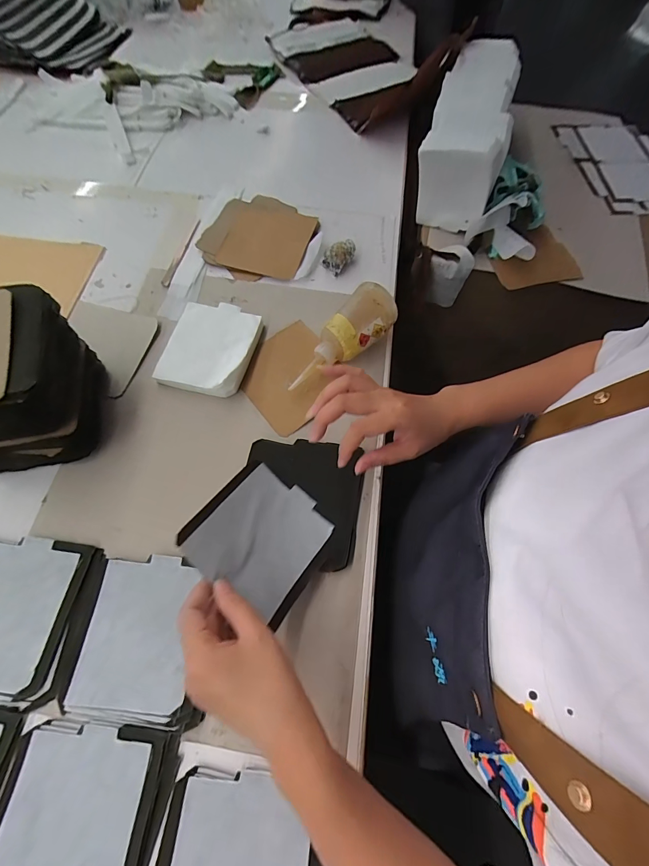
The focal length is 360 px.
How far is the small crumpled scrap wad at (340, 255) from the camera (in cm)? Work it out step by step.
Edge pixels: (353, 241), (326, 269)
Real size ~ 5.8 cm
Size in the image = sqrt((353 - 326)**2 + (269 - 241)**2) = 39 px
Distance = focal length * real size / size in the image = 360 * 5.8 / 39 = 53.5 cm
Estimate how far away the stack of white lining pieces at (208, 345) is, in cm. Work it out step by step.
Edge pixels: (227, 304), (191, 391)
Real size ~ 12.4 cm
Size in the image = sqrt((227 - 191)**2 + (391 - 304)**2) = 94 px
Distance = focal length * real size / size in the image = 360 * 12.4 / 94 = 47.5 cm
